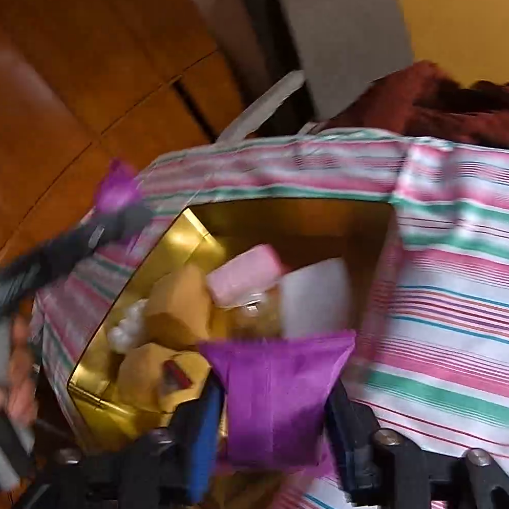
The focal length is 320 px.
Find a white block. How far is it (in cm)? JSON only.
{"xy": [315, 298], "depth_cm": 25.8}
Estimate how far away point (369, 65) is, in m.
0.71
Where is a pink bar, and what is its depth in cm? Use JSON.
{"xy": [248, 272], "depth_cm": 29.7}
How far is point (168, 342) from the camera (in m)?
0.30
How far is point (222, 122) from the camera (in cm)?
123.3
